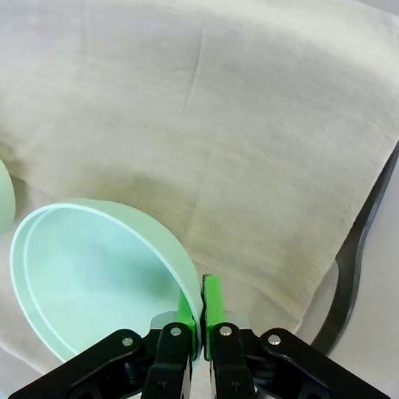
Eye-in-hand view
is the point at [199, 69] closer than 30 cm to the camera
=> yes
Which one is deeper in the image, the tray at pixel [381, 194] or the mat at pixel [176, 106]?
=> mat
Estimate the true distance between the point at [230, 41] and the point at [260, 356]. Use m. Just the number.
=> 0.150
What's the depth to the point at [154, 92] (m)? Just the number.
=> 0.178
